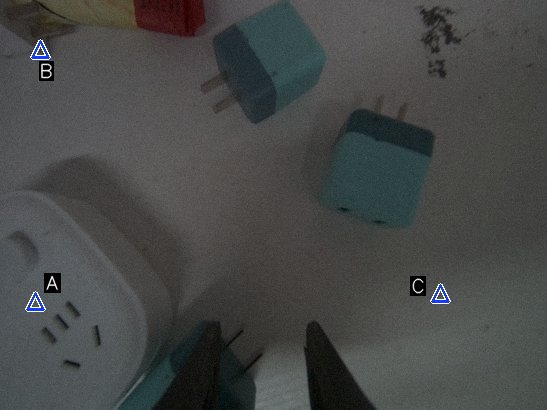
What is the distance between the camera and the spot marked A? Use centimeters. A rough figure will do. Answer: 9
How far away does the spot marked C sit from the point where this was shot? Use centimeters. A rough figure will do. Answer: 13
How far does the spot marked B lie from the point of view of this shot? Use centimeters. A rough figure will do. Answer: 13
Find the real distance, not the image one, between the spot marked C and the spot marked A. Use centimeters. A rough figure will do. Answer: 19
